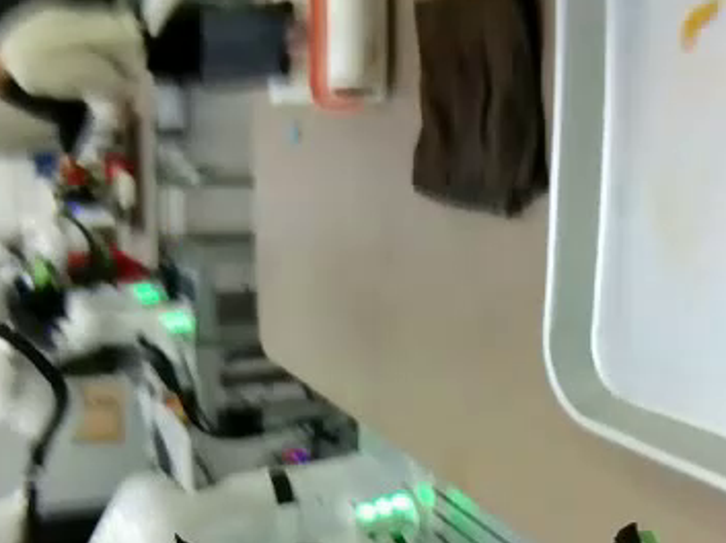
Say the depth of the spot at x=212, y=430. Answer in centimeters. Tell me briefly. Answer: The spot at x=212, y=430 has a depth from the camera of 240 centimeters.
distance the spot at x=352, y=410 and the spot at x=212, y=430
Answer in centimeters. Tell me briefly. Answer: The distance of the spot at x=352, y=410 from the spot at x=212, y=430 is about 170 centimeters.
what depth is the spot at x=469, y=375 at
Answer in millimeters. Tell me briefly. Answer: The spot at x=469, y=375 sits 575 millimeters from the camera.
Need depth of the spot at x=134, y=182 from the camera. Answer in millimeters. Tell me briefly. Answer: The camera sees the spot at x=134, y=182 at a depth of 2443 millimeters.
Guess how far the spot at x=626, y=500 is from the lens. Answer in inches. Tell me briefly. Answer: The camera sees the spot at x=626, y=500 at a depth of 16 inches.
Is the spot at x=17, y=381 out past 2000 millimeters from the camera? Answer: No.
